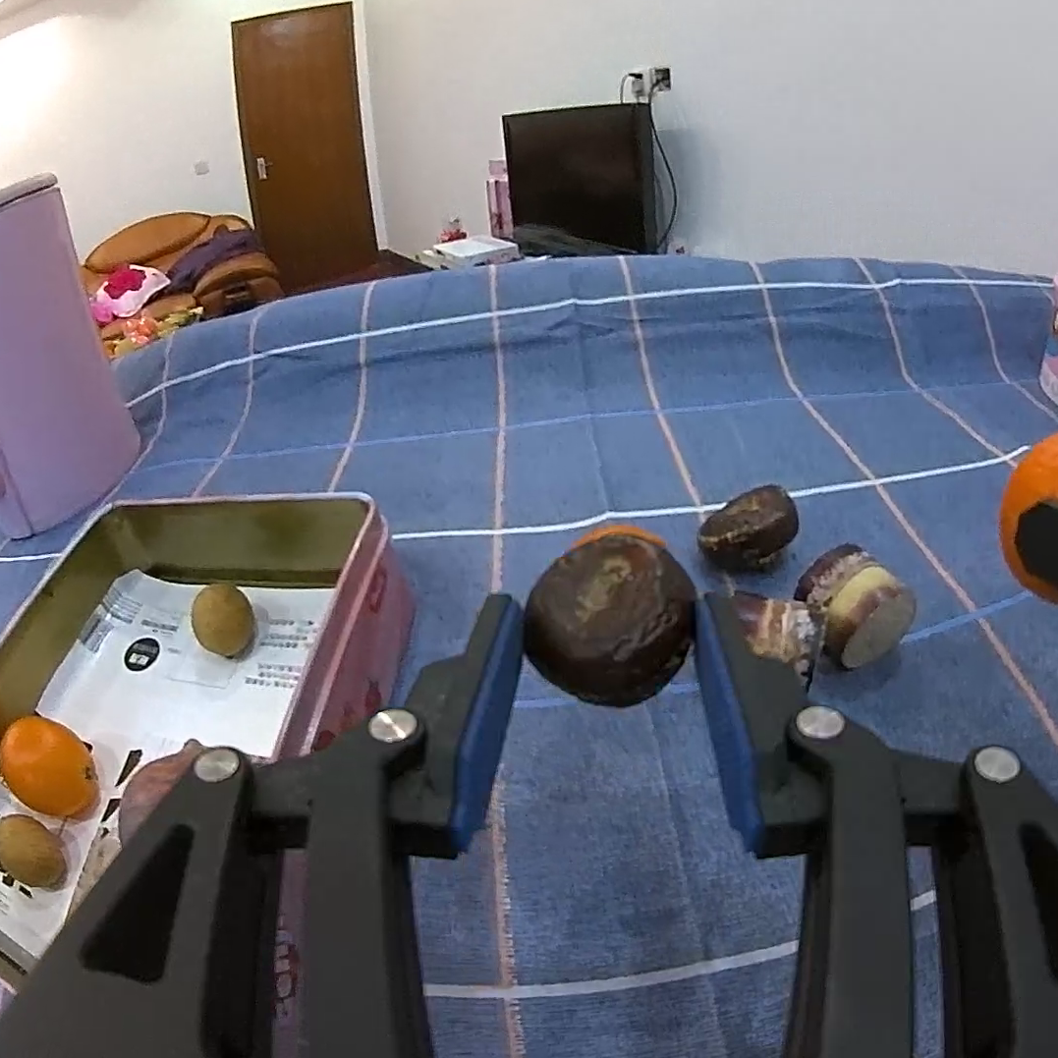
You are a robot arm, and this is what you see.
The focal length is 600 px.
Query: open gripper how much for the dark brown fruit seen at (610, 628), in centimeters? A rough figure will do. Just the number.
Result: 4
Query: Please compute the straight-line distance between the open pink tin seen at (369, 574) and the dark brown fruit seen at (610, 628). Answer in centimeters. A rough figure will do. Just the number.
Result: 10
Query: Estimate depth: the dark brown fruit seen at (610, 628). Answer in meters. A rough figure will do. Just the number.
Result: 0.11
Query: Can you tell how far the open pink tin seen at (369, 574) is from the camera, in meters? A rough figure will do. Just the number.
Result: 0.18
